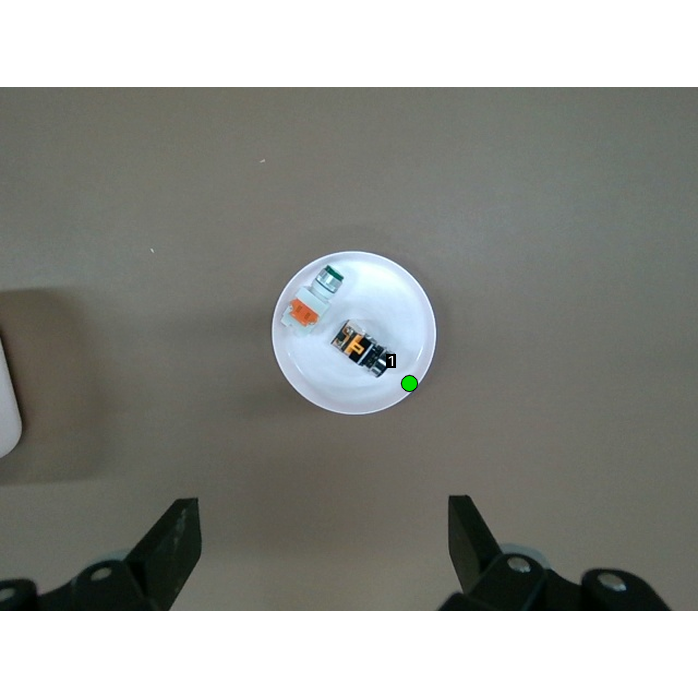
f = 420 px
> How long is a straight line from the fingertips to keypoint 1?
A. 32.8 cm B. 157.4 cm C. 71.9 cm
A.
